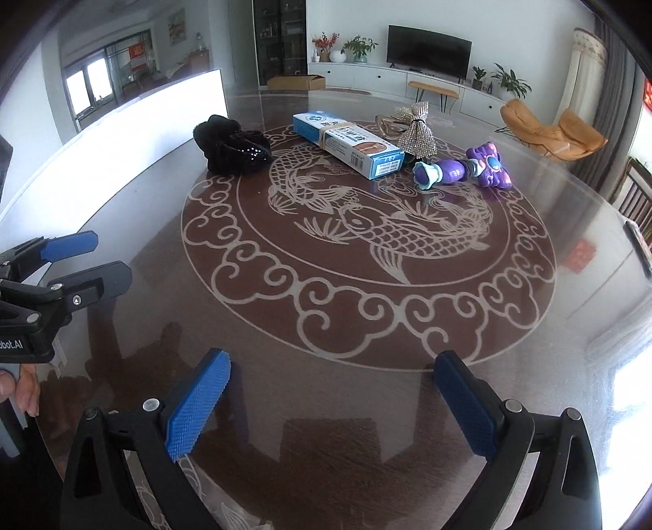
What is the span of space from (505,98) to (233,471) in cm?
297.4

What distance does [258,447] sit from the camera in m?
0.09

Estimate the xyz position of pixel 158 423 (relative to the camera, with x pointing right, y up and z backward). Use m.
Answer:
(-0.054, -0.045, -0.055)

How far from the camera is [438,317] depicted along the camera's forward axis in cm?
12.9

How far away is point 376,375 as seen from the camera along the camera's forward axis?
11.1 cm

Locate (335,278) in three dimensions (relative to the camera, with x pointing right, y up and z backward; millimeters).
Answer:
(3, 1, -144)

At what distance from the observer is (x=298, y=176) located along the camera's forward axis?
210 mm

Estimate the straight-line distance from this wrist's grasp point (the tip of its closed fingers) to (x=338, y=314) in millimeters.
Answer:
19

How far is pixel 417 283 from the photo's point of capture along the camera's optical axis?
142 mm

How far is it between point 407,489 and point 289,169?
25.1cm

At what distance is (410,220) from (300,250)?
0.08 m

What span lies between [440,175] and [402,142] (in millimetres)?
51

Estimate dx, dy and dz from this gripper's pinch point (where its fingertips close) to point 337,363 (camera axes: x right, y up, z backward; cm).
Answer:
(0.2, -0.3, 1.5)

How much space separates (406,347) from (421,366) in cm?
1.3

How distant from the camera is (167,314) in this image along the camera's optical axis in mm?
128

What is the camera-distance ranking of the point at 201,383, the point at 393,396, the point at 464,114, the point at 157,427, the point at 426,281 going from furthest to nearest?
the point at 464,114, the point at 426,281, the point at 393,396, the point at 201,383, the point at 157,427

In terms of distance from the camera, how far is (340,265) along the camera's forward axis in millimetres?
150

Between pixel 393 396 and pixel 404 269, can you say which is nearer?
pixel 393 396

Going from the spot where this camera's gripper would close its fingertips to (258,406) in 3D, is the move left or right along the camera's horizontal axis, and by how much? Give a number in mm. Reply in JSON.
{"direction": "left", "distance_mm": 34}

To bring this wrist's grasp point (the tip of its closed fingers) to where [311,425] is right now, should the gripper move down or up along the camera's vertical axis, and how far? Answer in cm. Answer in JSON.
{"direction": "down", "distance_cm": 2.8}

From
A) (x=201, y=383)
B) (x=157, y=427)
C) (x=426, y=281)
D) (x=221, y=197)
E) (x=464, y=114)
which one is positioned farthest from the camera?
(x=464, y=114)

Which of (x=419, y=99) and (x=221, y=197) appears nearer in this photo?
(x=221, y=197)

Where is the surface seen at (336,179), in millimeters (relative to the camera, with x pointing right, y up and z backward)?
(5, 88, -207)

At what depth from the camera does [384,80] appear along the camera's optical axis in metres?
1.98

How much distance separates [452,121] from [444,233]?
0.36 meters

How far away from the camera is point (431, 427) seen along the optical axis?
0.309ft
